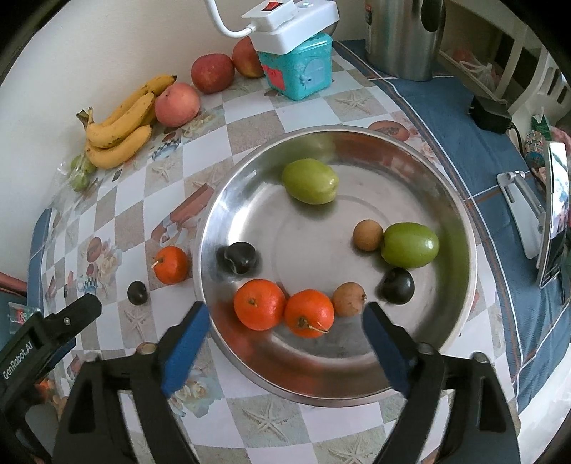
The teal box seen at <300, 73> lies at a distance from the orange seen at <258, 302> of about 249 mm.
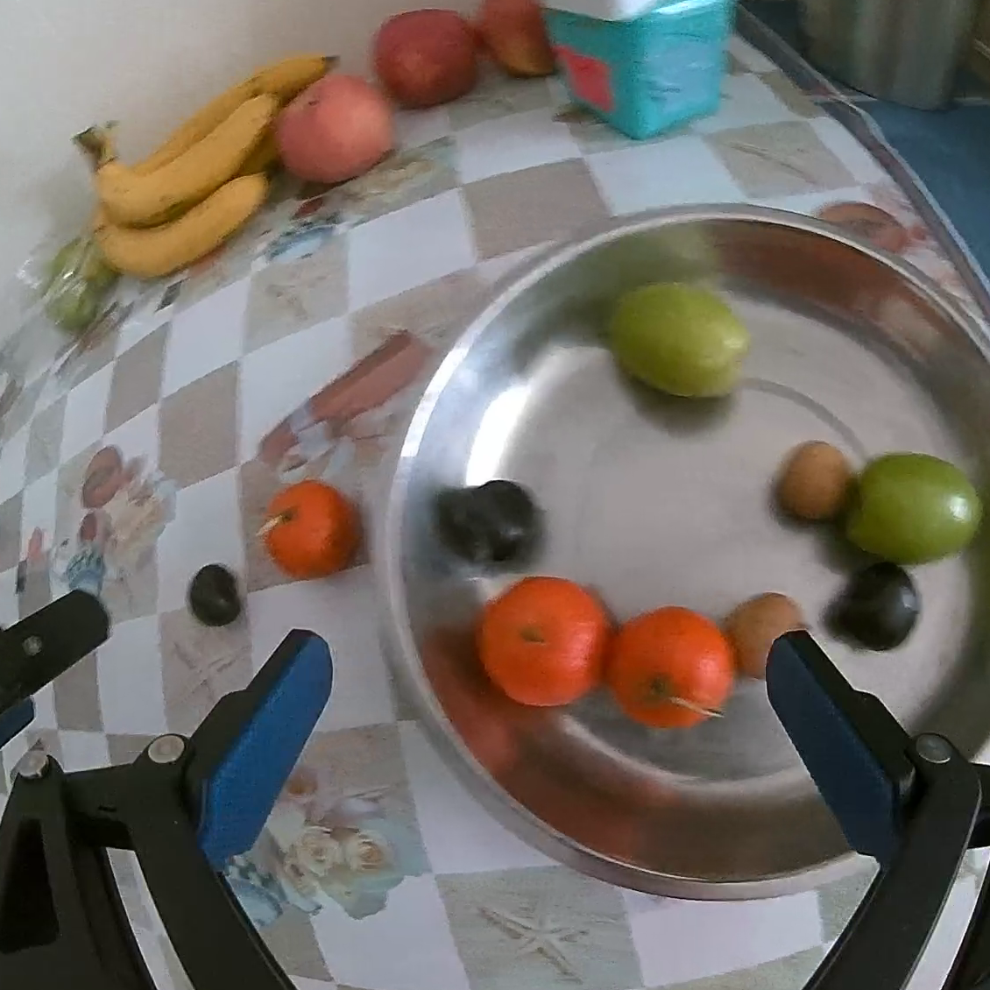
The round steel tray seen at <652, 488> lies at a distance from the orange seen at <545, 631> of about 67 mm.
